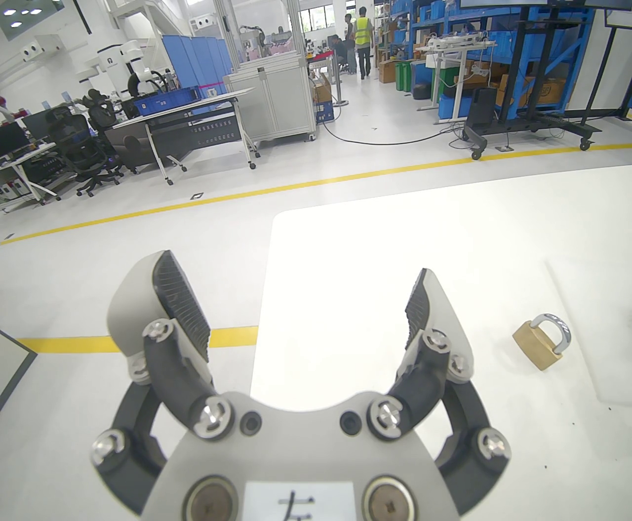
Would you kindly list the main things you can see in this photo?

I can see a two-fingered gripper, a white table with a small metal item on it, desks, an office chair, blue shelving, boxes, a wheeled stand and people in the background.

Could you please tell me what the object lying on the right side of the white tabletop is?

A brass-coloured padlock

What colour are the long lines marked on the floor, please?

The long lines on the floor are yellow.

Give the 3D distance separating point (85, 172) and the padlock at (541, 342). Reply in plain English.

Best guess: 459 cm.

